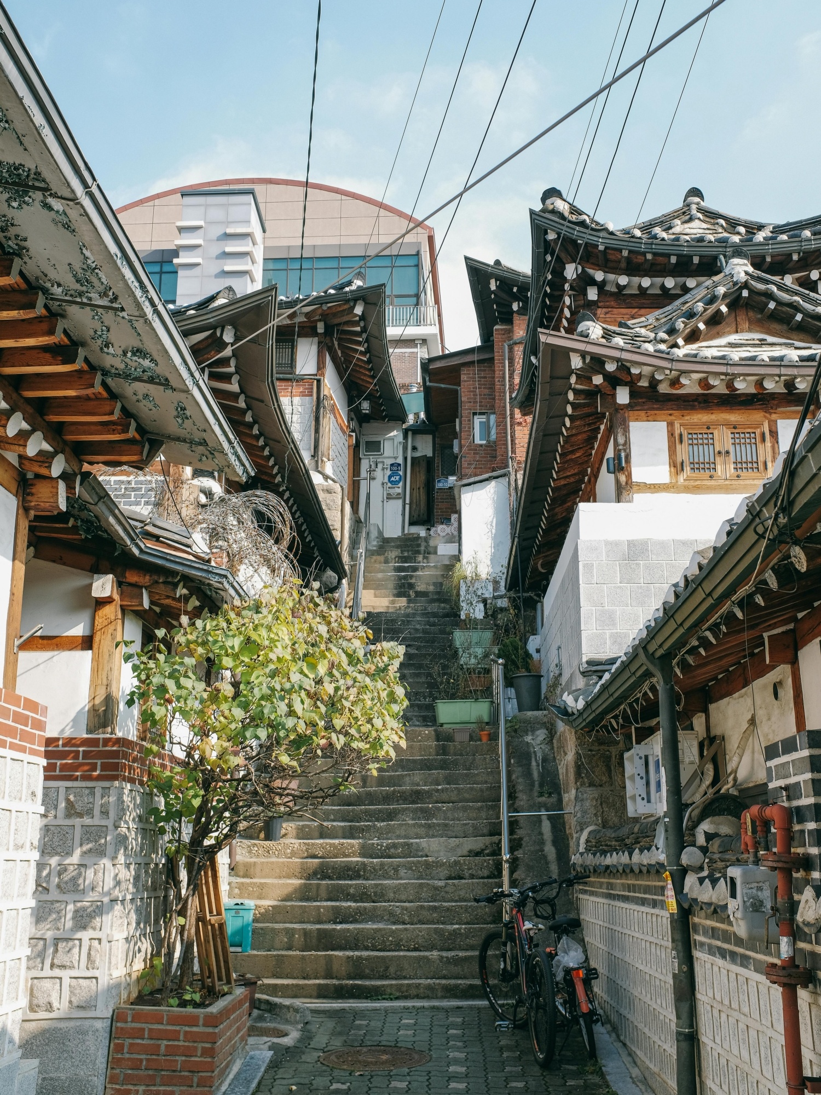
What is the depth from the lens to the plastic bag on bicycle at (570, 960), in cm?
734.8
